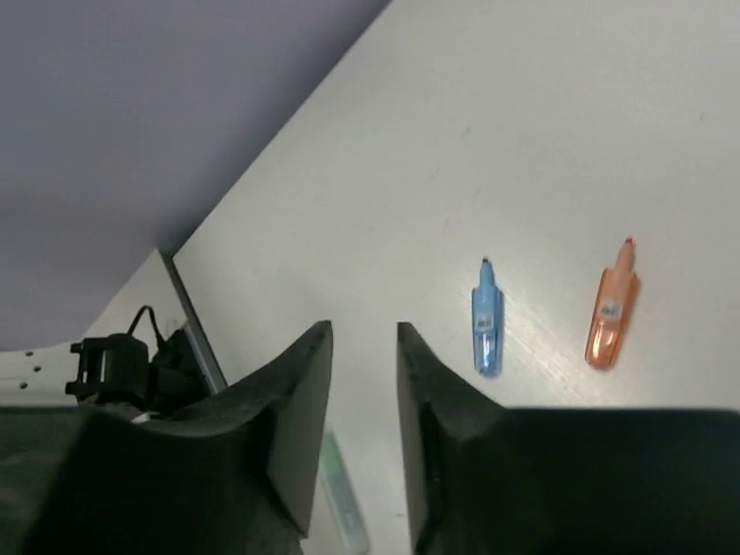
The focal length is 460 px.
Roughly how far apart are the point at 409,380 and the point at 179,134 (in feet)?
2.336

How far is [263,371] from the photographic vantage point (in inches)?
3.86

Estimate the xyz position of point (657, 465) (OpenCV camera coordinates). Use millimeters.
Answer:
(20, 14, 32)

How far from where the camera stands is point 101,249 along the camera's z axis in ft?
2.392

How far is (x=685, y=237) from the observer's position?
370mm

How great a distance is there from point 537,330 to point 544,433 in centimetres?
39.7

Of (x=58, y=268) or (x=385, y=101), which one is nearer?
(x=385, y=101)

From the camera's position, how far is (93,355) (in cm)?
49.6

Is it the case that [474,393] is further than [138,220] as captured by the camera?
No

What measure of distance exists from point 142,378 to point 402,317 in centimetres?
30.5

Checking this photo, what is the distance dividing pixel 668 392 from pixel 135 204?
74.2 centimetres

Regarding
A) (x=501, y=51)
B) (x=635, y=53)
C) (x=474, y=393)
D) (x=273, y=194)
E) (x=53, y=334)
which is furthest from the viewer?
(x=53, y=334)

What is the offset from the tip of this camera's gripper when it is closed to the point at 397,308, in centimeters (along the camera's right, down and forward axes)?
(2.4, 1.8, 34.7)

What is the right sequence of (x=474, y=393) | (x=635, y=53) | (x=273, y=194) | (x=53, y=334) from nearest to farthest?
(x=474, y=393)
(x=635, y=53)
(x=273, y=194)
(x=53, y=334)

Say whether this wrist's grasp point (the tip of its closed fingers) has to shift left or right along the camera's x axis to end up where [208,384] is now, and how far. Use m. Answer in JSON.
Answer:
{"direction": "left", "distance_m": 0.220}

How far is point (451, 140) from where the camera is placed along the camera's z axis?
542mm

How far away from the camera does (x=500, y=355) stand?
1.365 ft

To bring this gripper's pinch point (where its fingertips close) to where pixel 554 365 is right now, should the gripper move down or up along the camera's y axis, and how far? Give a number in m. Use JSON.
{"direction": "down", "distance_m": 0.060}

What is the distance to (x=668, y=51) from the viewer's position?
438mm

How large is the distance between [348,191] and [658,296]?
38.2cm

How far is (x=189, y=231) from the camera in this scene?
2.601 feet

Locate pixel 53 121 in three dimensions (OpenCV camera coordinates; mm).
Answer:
(-433, -202, 596)

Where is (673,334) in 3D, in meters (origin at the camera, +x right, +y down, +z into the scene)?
(0.228, 0.047, 0.350)

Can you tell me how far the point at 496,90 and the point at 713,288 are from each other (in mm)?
319

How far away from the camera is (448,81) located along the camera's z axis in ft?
1.913

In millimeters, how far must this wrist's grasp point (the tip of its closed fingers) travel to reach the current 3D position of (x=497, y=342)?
295
